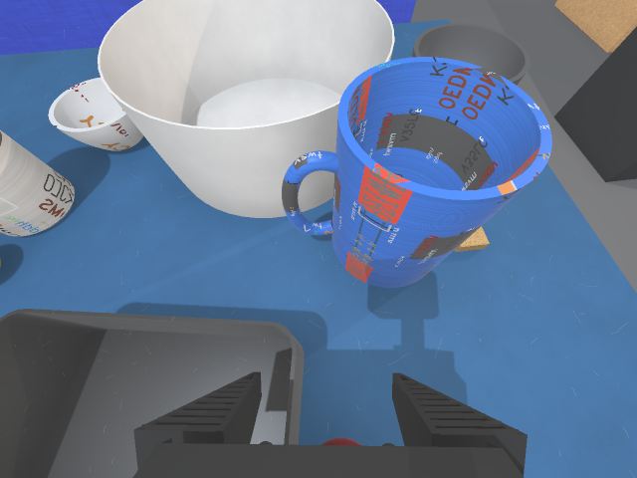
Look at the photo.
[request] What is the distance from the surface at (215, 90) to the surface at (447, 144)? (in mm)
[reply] 273 millimeters
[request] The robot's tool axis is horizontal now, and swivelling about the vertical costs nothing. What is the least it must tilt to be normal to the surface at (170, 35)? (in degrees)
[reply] 1 deg
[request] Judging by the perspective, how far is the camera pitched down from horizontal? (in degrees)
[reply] 63 deg
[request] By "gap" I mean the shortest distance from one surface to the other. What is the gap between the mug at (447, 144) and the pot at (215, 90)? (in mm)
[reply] 10 millimeters
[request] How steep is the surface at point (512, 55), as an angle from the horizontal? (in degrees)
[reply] 86 deg
